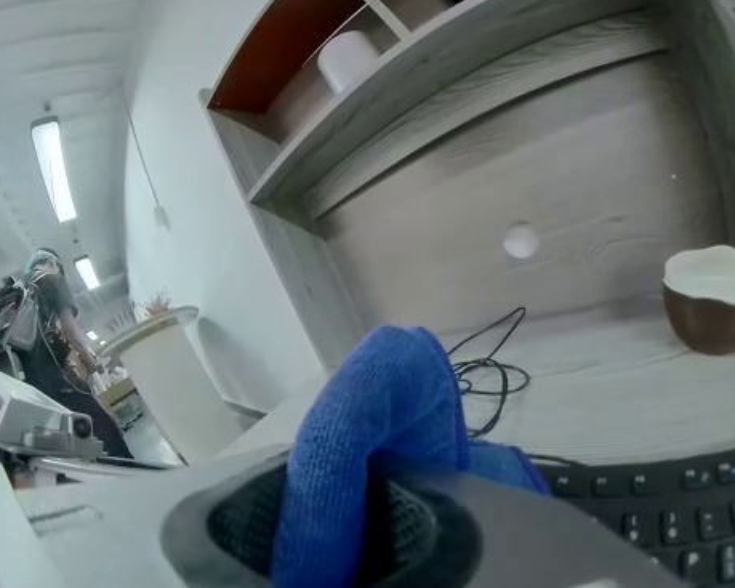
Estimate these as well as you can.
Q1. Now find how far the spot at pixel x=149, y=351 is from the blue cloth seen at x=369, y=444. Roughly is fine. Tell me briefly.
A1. Straight line: 1.03 m.

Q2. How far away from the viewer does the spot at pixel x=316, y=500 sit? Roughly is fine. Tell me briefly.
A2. 0.06 m.

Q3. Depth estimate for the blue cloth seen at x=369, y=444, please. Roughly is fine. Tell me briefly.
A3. 0.07 m or so.

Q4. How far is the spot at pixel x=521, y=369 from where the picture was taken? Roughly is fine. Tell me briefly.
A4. Roughly 0.23 m from the viewpoint.

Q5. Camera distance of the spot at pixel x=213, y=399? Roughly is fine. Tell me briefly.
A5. Depth: 0.84 m.

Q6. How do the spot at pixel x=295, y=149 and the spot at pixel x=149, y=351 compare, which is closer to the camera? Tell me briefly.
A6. Looks like the spot at pixel x=295, y=149.

